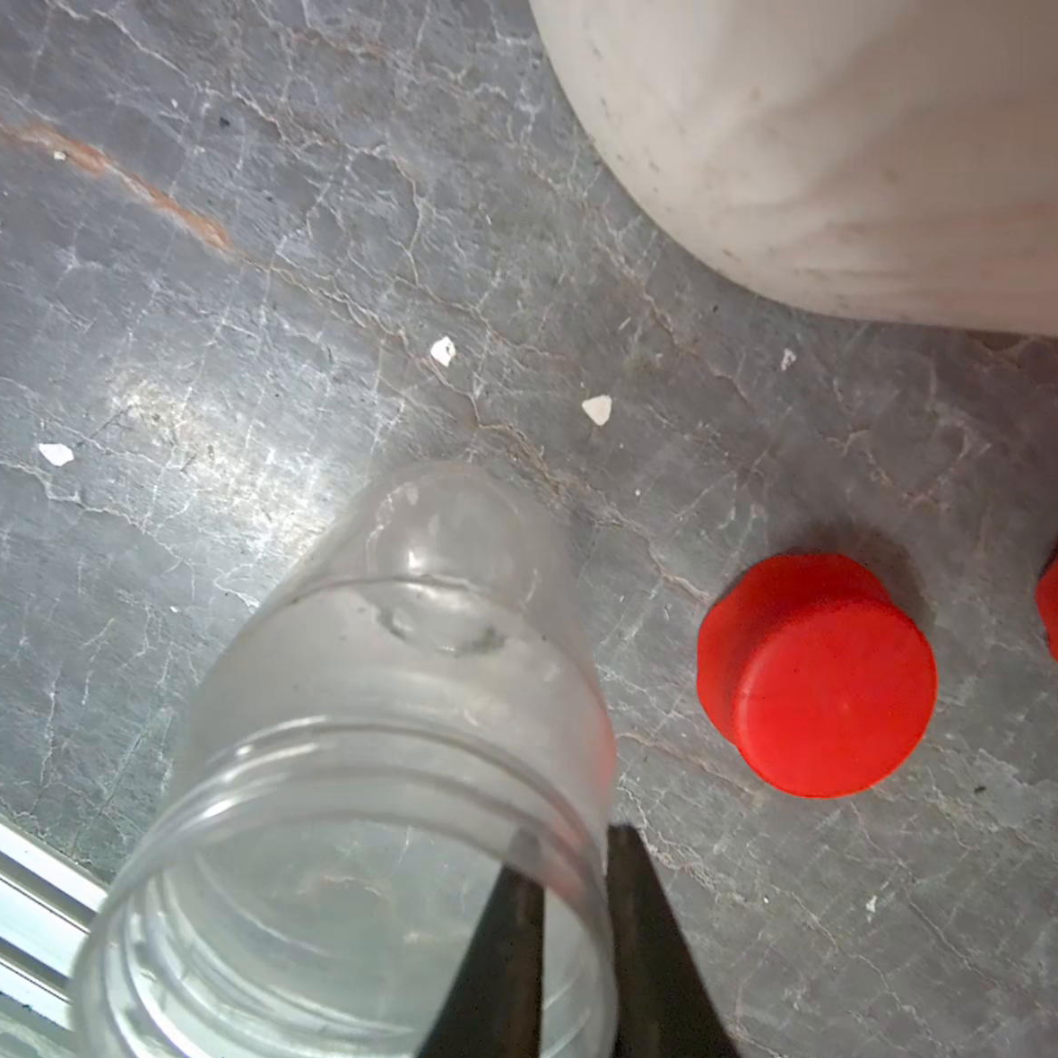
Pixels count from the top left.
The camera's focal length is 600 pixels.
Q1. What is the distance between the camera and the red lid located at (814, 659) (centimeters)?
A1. The camera is 17.9 centimeters from the red lid located at (814, 659).

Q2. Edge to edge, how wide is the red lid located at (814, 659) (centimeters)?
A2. About 6.1 centimeters.

